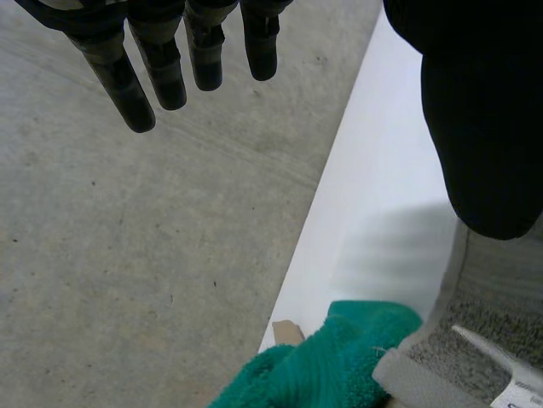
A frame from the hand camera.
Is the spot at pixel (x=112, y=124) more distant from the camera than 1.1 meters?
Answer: nope
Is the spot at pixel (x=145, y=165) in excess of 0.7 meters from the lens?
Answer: nope
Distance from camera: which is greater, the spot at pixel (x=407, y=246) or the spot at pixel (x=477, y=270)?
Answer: the spot at pixel (x=407, y=246)
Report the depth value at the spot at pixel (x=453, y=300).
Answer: 0.196 meters
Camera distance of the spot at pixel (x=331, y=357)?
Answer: 0.176 meters
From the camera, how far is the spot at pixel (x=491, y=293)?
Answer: 0.176 meters
